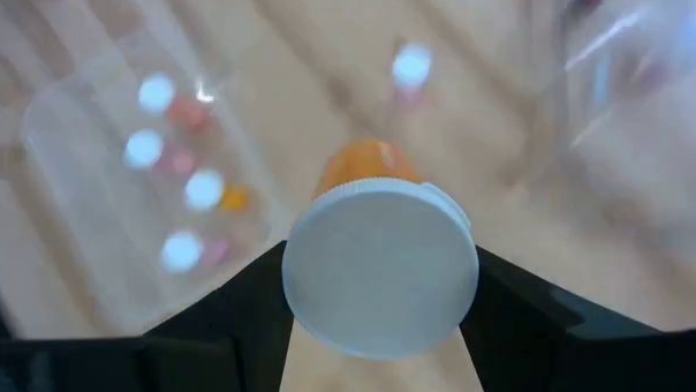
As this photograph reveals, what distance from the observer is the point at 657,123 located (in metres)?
0.288

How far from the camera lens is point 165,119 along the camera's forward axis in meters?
0.342

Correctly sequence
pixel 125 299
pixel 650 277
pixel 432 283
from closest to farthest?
pixel 432 283, pixel 650 277, pixel 125 299

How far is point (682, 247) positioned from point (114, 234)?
46.3 centimetres

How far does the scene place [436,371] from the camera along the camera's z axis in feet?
0.947

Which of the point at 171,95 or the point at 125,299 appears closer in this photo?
the point at 171,95

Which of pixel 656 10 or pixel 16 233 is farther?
pixel 16 233

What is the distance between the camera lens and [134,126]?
1.132 ft

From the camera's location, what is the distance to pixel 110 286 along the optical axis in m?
0.333

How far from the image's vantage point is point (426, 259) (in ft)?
0.223

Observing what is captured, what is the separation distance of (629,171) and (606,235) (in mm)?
53

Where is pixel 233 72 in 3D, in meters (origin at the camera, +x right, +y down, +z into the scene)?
(-0.105, -0.113, 0.341)

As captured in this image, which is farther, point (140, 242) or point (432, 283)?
point (140, 242)

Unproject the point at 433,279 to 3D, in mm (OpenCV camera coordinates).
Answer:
(16, 16, 70)

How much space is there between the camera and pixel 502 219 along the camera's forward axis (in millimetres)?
295

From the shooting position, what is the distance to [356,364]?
296 millimetres

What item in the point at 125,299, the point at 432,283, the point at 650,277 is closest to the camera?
the point at 432,283

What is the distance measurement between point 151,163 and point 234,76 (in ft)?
0.378

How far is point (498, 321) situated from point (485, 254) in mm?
19

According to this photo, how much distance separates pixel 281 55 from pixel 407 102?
0.397 ft

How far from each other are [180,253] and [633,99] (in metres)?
0.360

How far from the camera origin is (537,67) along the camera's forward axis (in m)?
0.304

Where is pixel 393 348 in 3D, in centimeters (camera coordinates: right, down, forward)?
(0.9, 3.1, 7.6)
